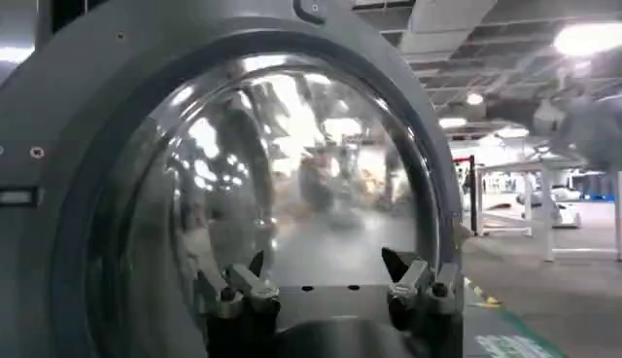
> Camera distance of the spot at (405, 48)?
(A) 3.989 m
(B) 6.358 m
B
